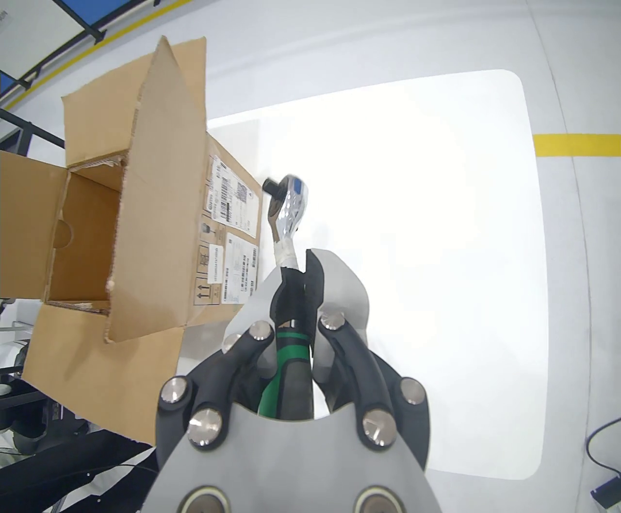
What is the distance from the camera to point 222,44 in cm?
144.8

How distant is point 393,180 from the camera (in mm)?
366

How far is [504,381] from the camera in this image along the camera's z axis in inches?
11.46

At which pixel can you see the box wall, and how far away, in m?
(233, 209), 0.332 m

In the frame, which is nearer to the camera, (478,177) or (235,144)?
(478,177)

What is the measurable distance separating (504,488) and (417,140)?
0.55 metres

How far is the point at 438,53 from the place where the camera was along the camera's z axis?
1005 millimetres

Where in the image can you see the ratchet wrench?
[288,204]

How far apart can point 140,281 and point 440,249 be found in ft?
1.19

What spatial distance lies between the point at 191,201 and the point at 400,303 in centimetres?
30.8

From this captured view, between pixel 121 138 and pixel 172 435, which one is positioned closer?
pixel 172 435

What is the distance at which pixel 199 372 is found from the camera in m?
0.08

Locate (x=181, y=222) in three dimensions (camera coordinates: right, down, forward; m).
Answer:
(-0.123, -0.034, 0.233)

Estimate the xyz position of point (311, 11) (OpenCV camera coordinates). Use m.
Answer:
(0.047, -1.456, 1.272)

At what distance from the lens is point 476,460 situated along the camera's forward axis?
0.29m

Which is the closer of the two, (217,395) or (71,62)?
(217,395)

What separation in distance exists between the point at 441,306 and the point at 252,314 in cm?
31.7

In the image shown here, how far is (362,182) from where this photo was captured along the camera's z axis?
38.0 cm

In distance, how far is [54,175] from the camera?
1.174 feet
